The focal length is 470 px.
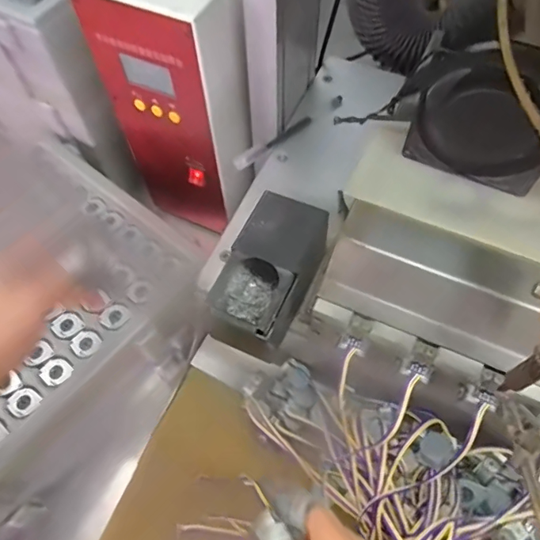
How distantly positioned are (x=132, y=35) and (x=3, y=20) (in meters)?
0.155

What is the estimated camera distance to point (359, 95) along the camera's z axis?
51.8 centimetres

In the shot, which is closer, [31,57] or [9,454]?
[9,454]

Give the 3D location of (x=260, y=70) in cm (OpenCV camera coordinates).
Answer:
(-0.9, -17.8, 41.4)

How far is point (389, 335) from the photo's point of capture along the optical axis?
1.030 ft

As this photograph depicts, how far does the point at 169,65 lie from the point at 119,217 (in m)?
0.190

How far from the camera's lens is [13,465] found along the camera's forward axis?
392 mm

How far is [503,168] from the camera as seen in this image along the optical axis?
1.069ft

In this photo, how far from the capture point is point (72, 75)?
492 millimetres

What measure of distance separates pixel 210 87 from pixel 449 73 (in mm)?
200

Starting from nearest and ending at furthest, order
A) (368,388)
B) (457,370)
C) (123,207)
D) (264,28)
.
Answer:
(457,370), (264,28), (368,388), (123,207)

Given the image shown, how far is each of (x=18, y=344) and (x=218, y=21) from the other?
29.1cm

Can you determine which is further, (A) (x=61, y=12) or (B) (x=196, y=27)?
(A) (x=61, y=12)

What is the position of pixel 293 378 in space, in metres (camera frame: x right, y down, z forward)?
(0.022, 0.100, 0.430)

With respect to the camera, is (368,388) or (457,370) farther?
(368,388)

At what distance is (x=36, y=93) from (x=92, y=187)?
117 millimetres

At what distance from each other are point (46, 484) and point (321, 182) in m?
0.404

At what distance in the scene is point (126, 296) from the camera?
0.468 metres

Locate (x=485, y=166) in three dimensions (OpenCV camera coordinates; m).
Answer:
(0.153, -0.073, 0.330)

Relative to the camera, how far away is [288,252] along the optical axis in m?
0.352

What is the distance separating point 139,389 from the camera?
0.509 metres

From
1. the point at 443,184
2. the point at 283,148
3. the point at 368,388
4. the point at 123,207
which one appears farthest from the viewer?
the point at 123,207

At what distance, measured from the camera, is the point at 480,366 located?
0.990 feet
